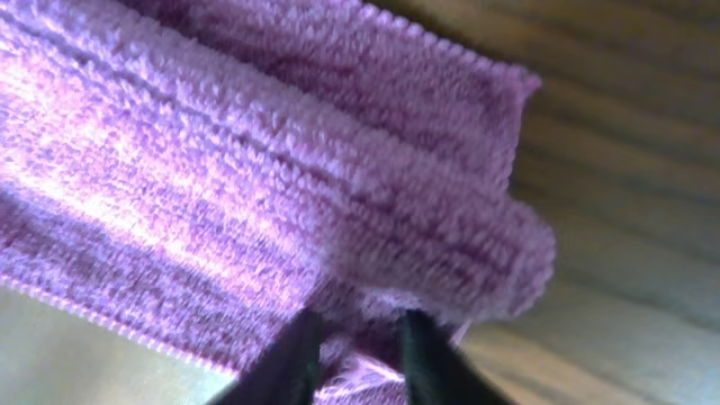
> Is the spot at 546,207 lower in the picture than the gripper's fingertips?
no
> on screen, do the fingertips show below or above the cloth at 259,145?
below
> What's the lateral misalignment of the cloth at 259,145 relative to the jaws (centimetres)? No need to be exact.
2 to the left
